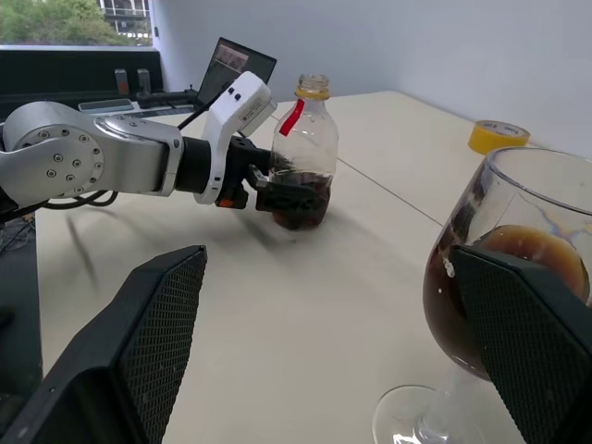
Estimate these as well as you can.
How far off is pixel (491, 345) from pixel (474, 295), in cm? The distance is about 1.3cm.
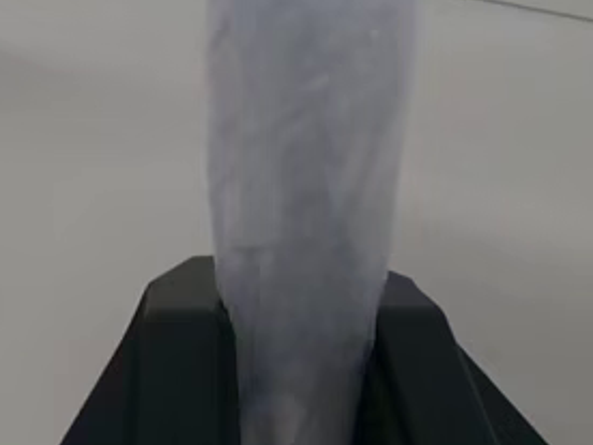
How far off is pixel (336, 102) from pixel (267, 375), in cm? The distance is about 2.5cm.
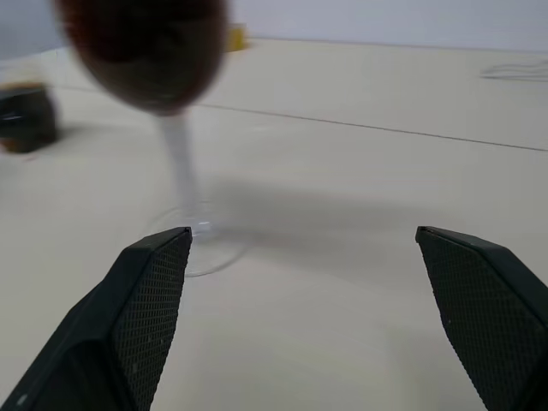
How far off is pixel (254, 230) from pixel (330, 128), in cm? The distance is about 16.6cm.
